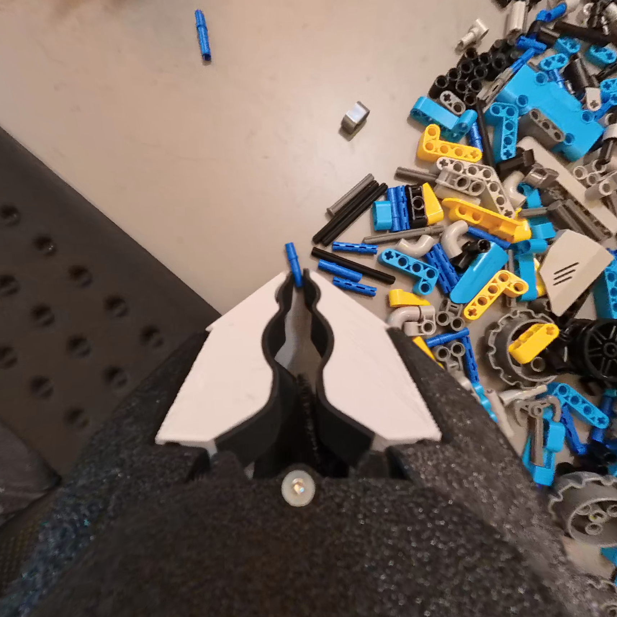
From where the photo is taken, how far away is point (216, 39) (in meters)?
0.156

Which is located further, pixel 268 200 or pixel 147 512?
pixel 268 200

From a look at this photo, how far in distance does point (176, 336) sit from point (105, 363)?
33 millimetres

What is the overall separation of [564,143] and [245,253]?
0.594 feet

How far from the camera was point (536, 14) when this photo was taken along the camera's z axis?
0.166 meters

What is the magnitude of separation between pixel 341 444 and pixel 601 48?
255 mm

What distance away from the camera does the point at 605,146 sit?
0.510 feet

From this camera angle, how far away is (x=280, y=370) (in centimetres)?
14.4

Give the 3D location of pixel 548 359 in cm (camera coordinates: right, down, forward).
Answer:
(11.7, 2.4, 14.6)

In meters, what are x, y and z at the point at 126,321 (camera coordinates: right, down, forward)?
(-0.084, 0.006, 0.132)

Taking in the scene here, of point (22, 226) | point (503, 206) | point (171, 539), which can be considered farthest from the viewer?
point (503, 206)

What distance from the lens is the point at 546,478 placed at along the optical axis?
15.2 cm

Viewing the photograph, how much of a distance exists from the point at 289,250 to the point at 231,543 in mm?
125

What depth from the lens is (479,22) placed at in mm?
157

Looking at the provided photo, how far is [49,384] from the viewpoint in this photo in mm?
128

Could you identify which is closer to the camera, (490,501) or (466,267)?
(490,501)

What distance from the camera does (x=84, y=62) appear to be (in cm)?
15.2

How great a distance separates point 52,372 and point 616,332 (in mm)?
266

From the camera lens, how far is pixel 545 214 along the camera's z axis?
156mm

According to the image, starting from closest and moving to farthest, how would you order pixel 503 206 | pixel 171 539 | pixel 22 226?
pixel 171 539
pixel 22 226
pixel 503 206

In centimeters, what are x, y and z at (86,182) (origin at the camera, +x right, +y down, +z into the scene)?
(-11.9, -6.8, 15.0)

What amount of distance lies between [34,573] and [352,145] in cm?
18.7

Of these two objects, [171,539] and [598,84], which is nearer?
[171,539]
